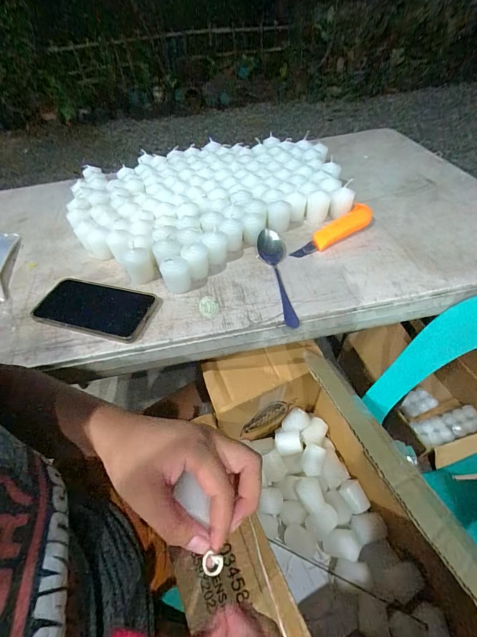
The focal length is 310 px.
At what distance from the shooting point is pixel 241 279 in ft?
1.448

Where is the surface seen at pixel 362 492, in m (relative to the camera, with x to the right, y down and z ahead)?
(0.204, 0.287, 0.514)

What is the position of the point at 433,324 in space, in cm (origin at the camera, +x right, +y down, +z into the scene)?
(27.8, 0.9, 44.2)

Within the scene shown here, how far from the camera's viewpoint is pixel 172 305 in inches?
16.42

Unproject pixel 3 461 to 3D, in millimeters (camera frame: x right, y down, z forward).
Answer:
(-148, 90, 195)

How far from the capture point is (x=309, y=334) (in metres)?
0.411

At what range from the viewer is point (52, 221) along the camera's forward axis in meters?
0.587

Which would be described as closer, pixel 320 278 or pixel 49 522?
pixel 49 522

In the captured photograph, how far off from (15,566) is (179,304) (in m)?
0.293

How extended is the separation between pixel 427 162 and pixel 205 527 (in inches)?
30.72

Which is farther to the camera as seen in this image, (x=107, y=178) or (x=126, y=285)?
(x=107, y=178)

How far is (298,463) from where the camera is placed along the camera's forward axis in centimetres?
52.7

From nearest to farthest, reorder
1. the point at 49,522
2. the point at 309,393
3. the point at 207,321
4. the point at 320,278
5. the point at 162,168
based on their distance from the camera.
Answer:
the point at 49,522 < the point at 207,321 < the point at 320,278 < the point at 309,393 < the point at 162,168

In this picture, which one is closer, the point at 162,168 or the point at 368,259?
the point at 368,259

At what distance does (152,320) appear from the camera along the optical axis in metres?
0.399

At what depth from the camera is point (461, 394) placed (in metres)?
1.024

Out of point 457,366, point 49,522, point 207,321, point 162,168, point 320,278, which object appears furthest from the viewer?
point 457,366

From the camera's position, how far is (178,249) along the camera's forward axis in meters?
0.427

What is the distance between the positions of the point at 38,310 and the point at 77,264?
113 millimetres

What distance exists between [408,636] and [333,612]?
0.300 feet

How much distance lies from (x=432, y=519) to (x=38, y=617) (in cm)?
34.1

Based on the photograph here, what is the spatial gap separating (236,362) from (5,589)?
32.9cm

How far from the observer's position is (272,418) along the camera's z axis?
21.51 inches
